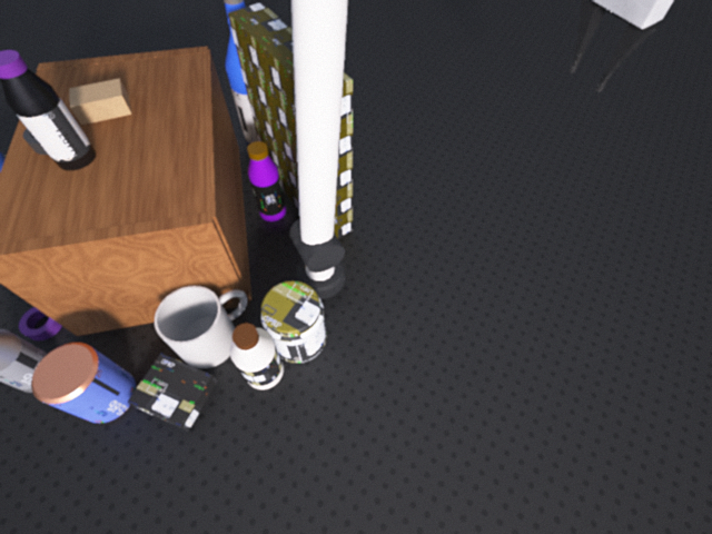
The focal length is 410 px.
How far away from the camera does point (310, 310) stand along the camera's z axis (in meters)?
0.527

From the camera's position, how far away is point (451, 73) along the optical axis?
0.999 m

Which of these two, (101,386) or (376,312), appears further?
(376,312)

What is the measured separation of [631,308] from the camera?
654 mm

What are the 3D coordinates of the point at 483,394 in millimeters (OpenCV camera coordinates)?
(181, 181, 577)

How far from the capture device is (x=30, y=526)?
487 millimetres

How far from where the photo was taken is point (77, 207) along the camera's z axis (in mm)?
486

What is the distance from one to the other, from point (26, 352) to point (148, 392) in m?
0.164

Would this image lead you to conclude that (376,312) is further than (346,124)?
Yes

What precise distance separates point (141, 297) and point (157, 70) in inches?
14.14

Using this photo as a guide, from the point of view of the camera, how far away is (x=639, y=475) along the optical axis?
0.523m

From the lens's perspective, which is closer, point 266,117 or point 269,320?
point 269,320

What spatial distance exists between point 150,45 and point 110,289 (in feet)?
2.702

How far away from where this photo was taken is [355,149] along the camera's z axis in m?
0.849

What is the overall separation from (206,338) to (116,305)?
156 mm

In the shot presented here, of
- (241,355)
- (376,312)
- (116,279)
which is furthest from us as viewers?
(376,312)

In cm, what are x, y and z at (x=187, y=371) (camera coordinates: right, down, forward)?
(-23.3, 14.4, 56.2)

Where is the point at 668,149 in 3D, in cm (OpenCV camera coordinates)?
(66.1, -24.8, 85.9)

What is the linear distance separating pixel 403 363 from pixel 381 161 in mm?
425

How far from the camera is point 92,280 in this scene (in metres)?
0.518

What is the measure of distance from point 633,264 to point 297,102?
63.7 centimetres

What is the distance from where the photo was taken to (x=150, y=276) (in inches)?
21.07

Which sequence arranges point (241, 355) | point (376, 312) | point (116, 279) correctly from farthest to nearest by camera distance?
point (376, 312) → point (116, 279) → point (241, 355)
